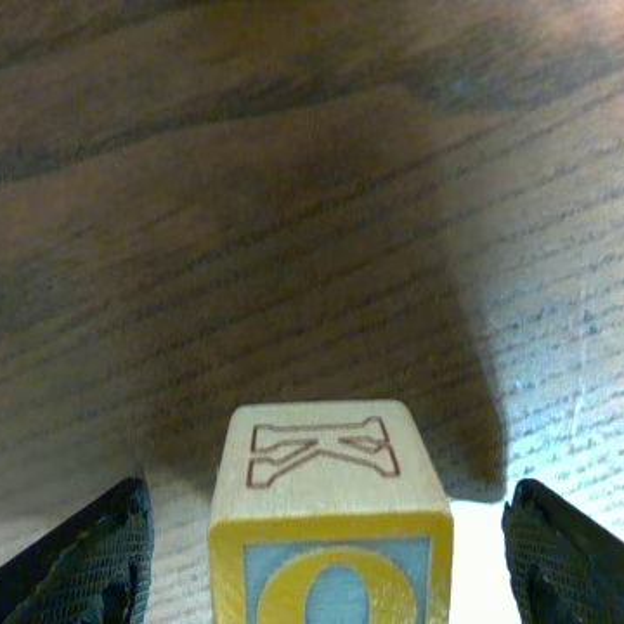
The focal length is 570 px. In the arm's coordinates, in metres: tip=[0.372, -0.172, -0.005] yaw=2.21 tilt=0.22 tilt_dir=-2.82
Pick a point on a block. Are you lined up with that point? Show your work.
Block: at (330, 526)
Going straight down, the gripper lands at: (317, 499)
Offset right in the image ~ 0.001 m
Offset up in the image ~ 0.016 m, ignoring height (the point only appears below the landing spot because of the viewpoint)
Image right, in the arm's axes = (cos(yaw), sin(yaw)) = (cos(2.21), sin(2.21)) = (-0.597, 0.803)
Image up, in the arm's axes = (-sin(yaw), cos(yaw)) = (-0.803, -0.597)
Move = offset right * image right + offset up * image up = 0.001 * (-0.597, 0.803) + 0.016 * (-0.803, -0.597) = (-0.013, -0.009) m
Goal = tip + move = (0.372, -0.172) + (-0.013, -0.009) = (0.359, -0.181) m
Length of the move = sqrt((-0.013)**2 + (-0.009)**2) = 0.016 m
Lined up (within 0.02 m)? 0.016 < 0.02, so yes
